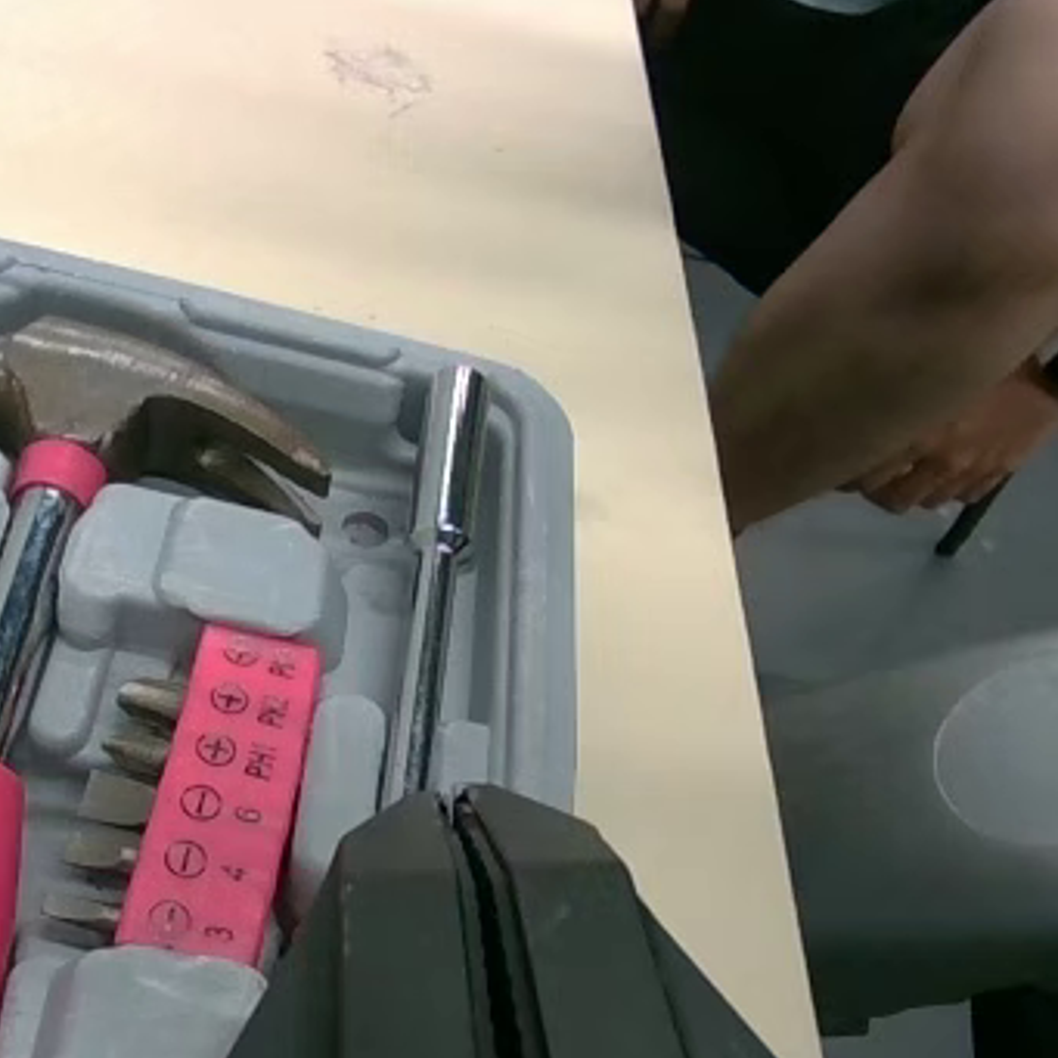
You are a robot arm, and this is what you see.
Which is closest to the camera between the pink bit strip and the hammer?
the pink bit strip

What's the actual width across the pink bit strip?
1.6 cm

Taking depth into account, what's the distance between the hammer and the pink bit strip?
7.0 cm

